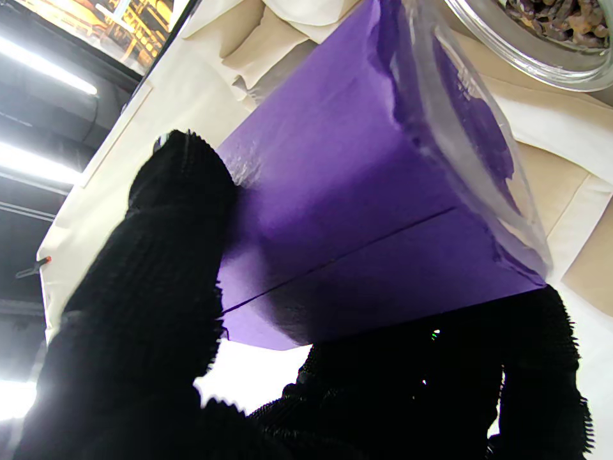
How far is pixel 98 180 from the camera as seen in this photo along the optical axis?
3.581ft

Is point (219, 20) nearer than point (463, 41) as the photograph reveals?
No

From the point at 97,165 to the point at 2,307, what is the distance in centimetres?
244.4

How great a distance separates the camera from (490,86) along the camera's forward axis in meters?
0.48

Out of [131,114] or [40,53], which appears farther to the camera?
[40,53]

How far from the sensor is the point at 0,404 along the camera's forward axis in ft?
7.01

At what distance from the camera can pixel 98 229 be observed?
40.34 inches

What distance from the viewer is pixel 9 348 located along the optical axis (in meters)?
2.70

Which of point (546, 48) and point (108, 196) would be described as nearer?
point (546, 48)

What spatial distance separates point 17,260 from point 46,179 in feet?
2.34

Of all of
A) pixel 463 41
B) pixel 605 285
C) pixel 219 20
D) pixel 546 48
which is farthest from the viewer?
pixel 219 20

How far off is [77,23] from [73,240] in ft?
9.88

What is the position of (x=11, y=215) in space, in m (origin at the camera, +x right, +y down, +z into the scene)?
(-2.341, -0.110, 2.915)

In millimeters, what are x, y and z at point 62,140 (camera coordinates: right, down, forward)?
(-2279, -830, 3445)

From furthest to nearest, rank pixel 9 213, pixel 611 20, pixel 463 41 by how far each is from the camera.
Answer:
1. pixel 9 213
2. pixel 463 41
3. pixel 611 20

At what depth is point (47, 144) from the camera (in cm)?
333.9

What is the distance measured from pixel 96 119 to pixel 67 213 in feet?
9.70

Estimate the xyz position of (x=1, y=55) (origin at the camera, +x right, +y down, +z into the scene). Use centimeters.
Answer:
(-244.4, -140.2, 298.7)

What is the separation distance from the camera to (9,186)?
292.5 cm

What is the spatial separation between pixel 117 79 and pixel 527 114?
415.6 centimetres

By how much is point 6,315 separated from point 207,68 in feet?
9.41

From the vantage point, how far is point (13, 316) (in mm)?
2770

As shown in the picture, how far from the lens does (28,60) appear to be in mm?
3129
